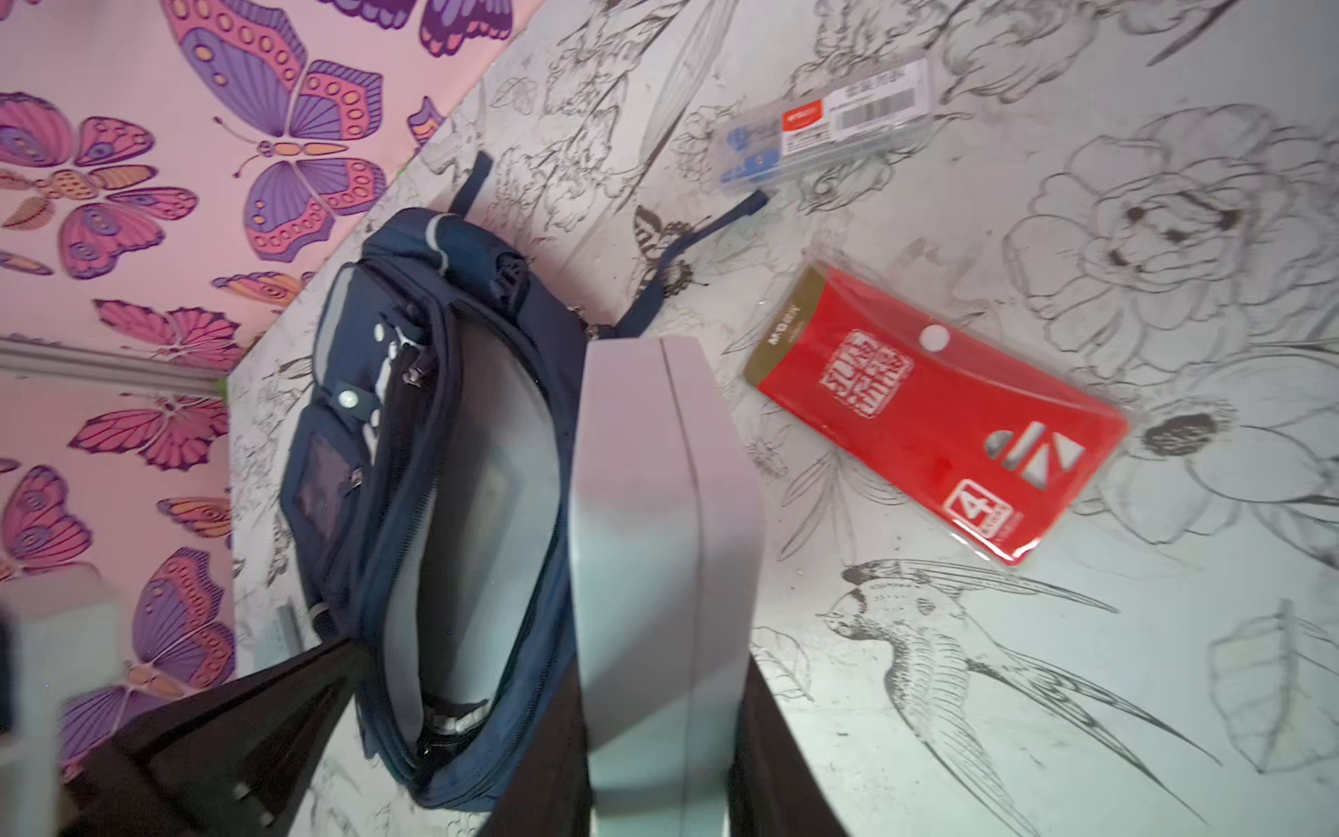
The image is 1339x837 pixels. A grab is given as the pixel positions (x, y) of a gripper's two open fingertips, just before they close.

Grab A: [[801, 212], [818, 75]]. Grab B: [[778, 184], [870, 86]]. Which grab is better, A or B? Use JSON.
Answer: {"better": "A", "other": "too_narrow"}

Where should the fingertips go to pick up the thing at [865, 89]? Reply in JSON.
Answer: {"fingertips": [[817, 70], [824, 210]]}

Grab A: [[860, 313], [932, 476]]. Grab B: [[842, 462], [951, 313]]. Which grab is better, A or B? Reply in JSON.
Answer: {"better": "B", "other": "too_narrow"}

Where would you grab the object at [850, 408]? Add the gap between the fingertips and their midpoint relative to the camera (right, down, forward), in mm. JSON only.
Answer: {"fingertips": [[850, 468], [957, 316]], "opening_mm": 90, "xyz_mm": [130, -6, 250]}

